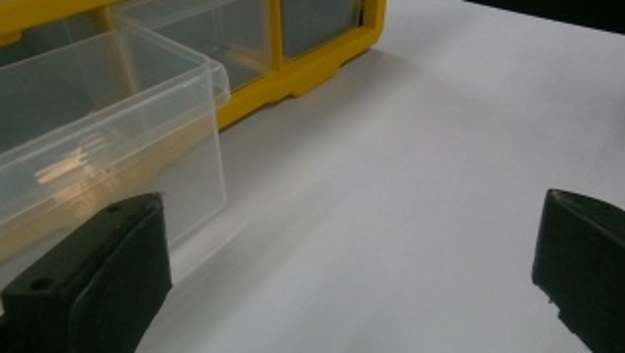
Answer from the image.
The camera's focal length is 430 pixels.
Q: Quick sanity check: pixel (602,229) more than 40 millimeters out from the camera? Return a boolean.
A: true
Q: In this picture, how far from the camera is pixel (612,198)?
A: The camera sees pixel (612,198) at a depth of 272 millimeters.
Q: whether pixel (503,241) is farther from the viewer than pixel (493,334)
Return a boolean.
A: true
